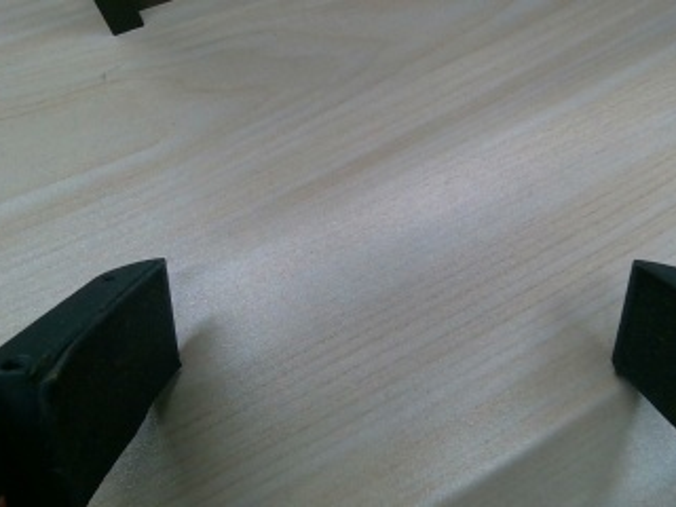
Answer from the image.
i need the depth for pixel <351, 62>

16.5 centimetres

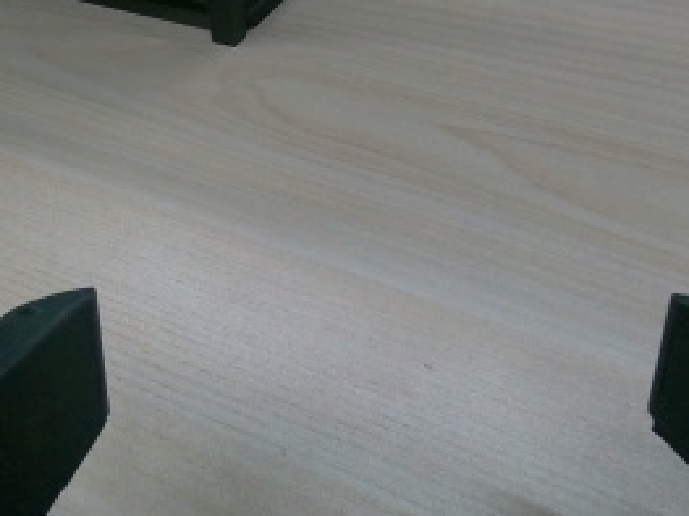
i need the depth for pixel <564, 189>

21.1 centimetres

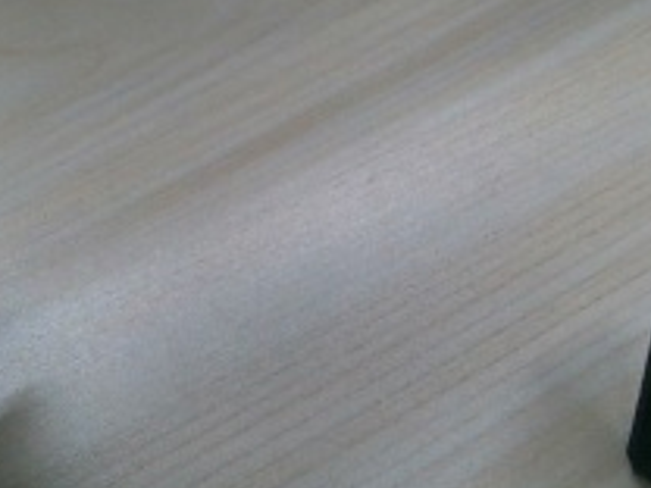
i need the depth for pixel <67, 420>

11.3 centimetres

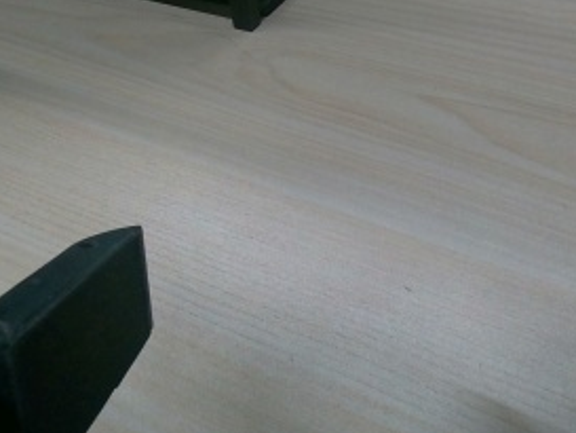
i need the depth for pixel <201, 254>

17.5 centimetres

